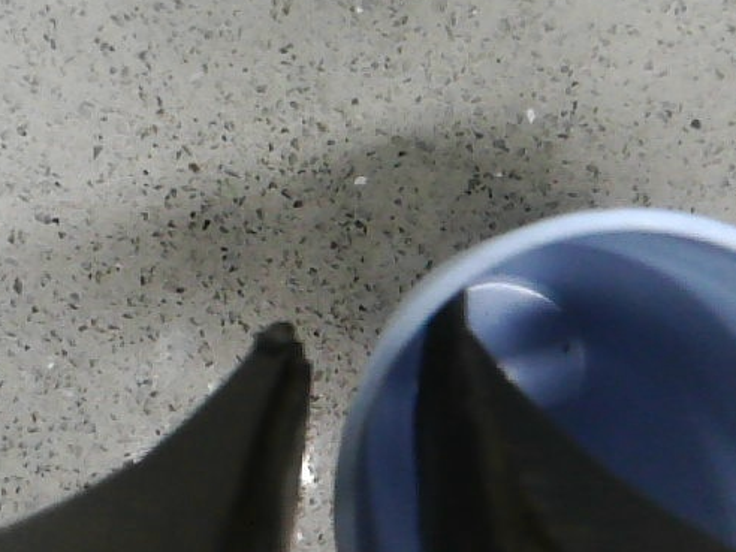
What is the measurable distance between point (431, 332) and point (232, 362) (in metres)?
0.10

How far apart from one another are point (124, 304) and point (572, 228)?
13.6cm

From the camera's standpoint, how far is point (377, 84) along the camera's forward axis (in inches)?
7.91

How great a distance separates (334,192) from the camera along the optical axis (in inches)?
7.94

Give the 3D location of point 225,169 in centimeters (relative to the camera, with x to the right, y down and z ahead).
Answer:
(-3.9, -2.9, 20.1)

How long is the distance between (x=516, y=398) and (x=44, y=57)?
0.550 ft

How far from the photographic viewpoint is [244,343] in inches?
8.00

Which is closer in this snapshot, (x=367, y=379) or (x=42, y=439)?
(x=367, y=379)

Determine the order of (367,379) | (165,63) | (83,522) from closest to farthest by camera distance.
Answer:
1. (83,522)
2. (367,379)
3. (165,63)

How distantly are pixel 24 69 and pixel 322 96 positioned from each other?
3.22 inches

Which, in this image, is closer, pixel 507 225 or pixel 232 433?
pixel 232 433

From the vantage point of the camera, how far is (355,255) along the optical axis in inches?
7.97

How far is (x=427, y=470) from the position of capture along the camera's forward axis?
118mm

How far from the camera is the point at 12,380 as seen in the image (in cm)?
20.3

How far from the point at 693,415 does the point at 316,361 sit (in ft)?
0.32

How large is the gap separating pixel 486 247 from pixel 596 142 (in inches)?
4.31

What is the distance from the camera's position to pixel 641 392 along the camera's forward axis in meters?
0.16

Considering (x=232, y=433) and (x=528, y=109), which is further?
(x=528, y=109)

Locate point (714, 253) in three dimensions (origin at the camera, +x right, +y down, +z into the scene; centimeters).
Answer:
(5.4, -0.4, 11.5)

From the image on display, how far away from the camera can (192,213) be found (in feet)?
0.66

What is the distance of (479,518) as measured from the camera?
86 mm

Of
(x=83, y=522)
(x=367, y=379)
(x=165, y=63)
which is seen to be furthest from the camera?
(x=165, y=63)

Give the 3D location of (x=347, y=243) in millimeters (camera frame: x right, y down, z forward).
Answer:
(-6, -9, 202)
